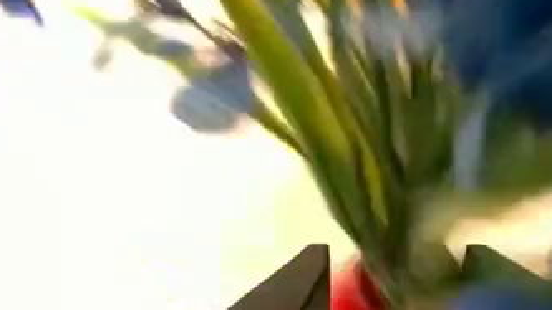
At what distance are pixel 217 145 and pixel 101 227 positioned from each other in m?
0.08

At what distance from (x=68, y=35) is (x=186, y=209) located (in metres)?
0.15

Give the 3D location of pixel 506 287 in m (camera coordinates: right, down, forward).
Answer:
(0.035, 0.020, 0.078)

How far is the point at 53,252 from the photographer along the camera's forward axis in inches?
12.23

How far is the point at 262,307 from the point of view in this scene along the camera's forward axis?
0.07 metres

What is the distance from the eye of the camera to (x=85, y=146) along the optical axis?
0.34 m

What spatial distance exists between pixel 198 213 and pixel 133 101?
0.09 m

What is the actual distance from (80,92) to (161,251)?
0.400ft

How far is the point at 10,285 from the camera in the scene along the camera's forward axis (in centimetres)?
30.1

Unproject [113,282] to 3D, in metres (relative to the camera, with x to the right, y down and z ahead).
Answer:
(-0.089, 0.071, 0.303)

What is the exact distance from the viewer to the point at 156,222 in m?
0.32

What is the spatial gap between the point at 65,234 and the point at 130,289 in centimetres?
5.0

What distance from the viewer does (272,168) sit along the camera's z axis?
339 millimetres

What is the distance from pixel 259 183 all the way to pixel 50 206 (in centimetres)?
12.1

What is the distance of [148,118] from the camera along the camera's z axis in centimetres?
35.3

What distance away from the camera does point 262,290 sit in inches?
3.19

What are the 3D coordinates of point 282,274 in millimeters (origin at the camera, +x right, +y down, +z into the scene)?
(1, 20, 88)

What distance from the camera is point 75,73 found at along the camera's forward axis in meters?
0.37
